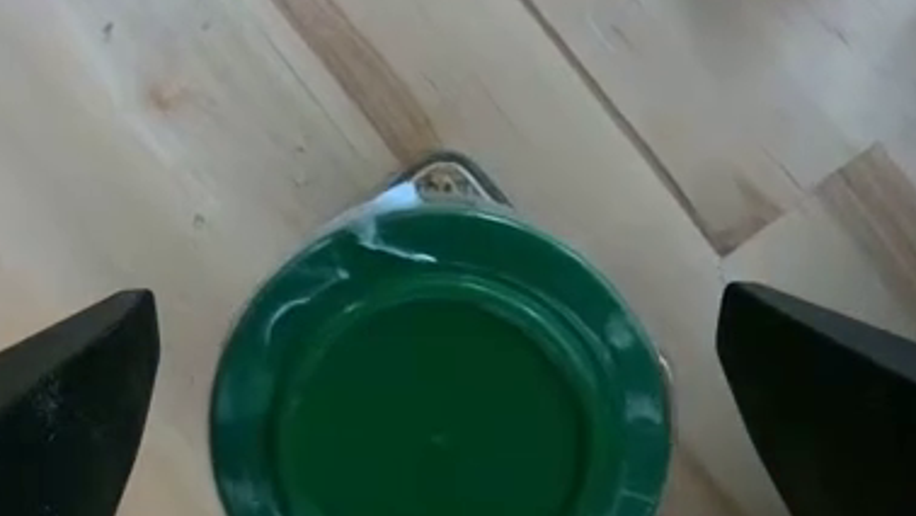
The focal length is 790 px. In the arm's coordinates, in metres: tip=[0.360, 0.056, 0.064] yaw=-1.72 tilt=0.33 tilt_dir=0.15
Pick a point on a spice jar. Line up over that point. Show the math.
Spice jar: pixel (439, 417)
Spot straight below the gripper: (459, 330)
Offset right in the picture ≈ -0.001 m
Offset up in the picture ≈ -0.001 m
Picture right, in the arm's axes = (cos(yaw), sin(yaw)) = (cos(-1.72), sin(-1.72)) = (-0.149, -0.989)
Picture up, in the arm's axes = (-sin(yaw), cos(yaw)) = (0.989, -0.149)
Move = offset right × picture right + offset up × picture up = -0.001 × (-0.149, -0.989) + (-0.001) × (0.989, -0.149) = (-0.001, 0.001) m
New position = tip + move = (0.360, 0.056) + (-0.001, 0.001) = (0.359, 0.057) m
Length of the move = √((-0.001)² + 0.001²) = 0.001 m
Lined up before the move (within 0.02 m)? 0.001 < 0.02, so yes
